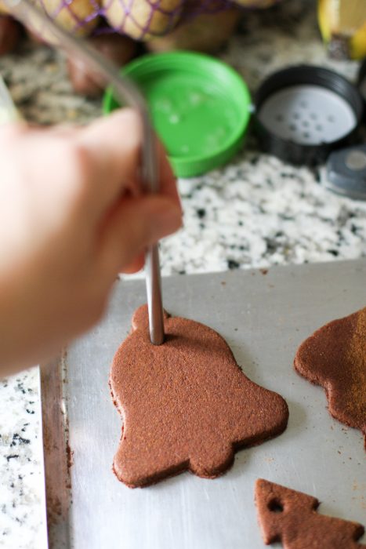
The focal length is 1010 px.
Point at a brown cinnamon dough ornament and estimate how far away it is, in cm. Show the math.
Pixel: (185, 403)
Edges: (113, 365), (259, 442)
Size in pixels = √((259 - 113)² + (442 - 365)²) = 165 px
Actual size ≈ 7.2 cm
Depth = focal length × actual size / size in pixels = 1010 × 7.2 / 165 = 44.1 cm
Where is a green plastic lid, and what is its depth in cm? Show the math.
Pixel: (191, 107)
Edges: (144, 56), (233, 154)
Size in pixels = √((233 - 144)² + (154 - 56)²) = 132 px
Actual size ≈ 7.1 cm
Depth = focal length × actual size / size in pixels = 1010 × 7.1 / 132 = 54.3 cm
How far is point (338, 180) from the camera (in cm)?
50.9
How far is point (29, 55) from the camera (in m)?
0.568
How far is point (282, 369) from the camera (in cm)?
45.6
